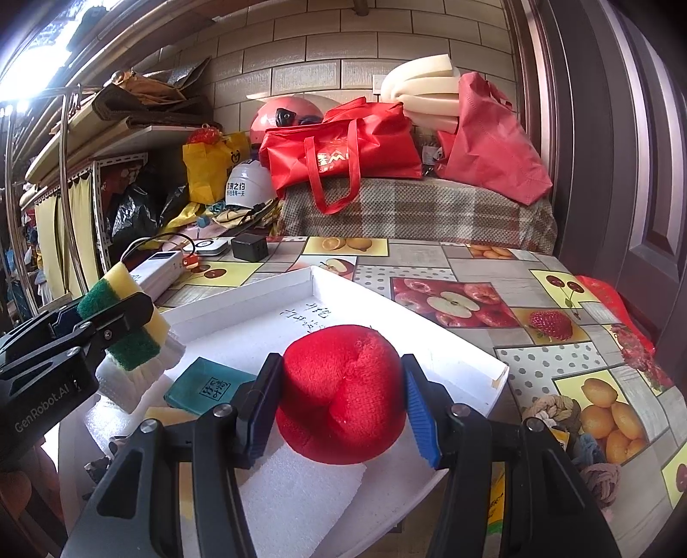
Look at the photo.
**Order the teal packet at 206,384 and the red plush ball at 344,391 by distance to the camera: which is closest? Use a full sentence.**
The teal packet at 206,384 and the red plush ball at 344,391 differ in depth, and the closer of them is the red plush ball.

**Can you tell me whether point 185,319 or the sponge at 136,348 is closer to the camera? Use a full sentence.**
The nearer to the camera, of point 185,319 and the sponge at 136,348, is the sponge at 136,348.

**Can you tell how far point 379,407 is from the camera, in metres? Use a full sentence.**
In this image, the depth of point 379,407 is roughly 0.093 m.

